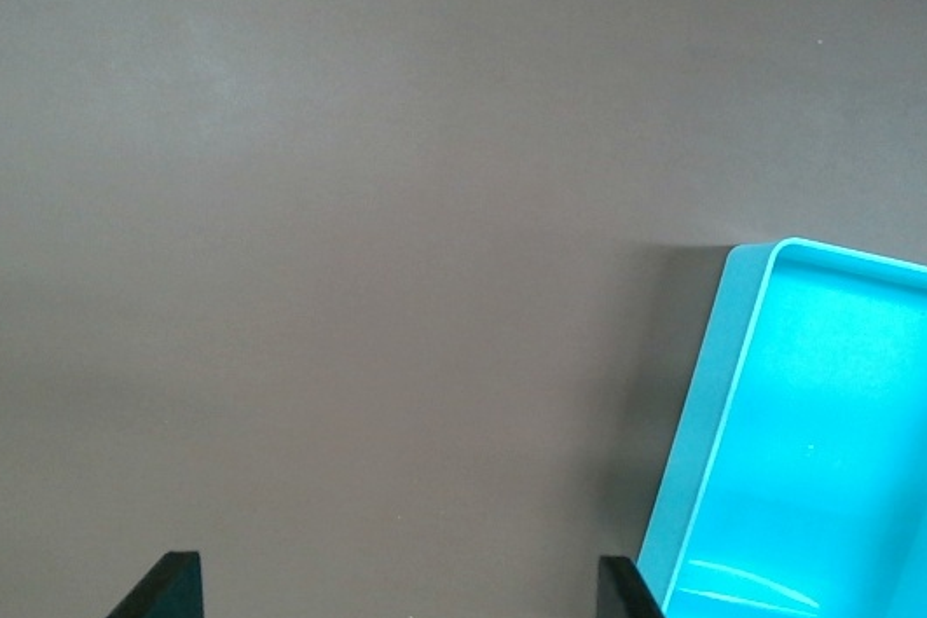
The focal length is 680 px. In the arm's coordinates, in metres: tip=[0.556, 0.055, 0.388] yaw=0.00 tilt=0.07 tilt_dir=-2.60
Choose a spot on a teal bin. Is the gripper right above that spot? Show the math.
Teal bin: at (700, 430)
Going straight down, the gripper lands at: (460, 325)
Offset right in the image: about 0.174 m
Offset up in the image: about -0.066 m
Image right, in the arm's axes = (cos(yaw), sin(yaw)) = (cos(0.00), sin(0.00)) = (1.000, 0.000)
Image up, in the arm's axes = (-sin(yaw), cos(yaw)) = (0.000, 1.000)
Move = offset right * image right + offset up * image up = 0.174 * (1.000, 0.000) + (-0.066) * (0.000, 1.000) = (0.174, -0.066) m
Target = tip + move = (0.556, 0.055) + (0.174, -0.066) = (0.730, -0.011) m
Distance to move = sqrt(0.174^2 + (-0.066)^2) = 0.186 m
Lined up (within 0.02 m)? 0.186 >= 0.02, so no
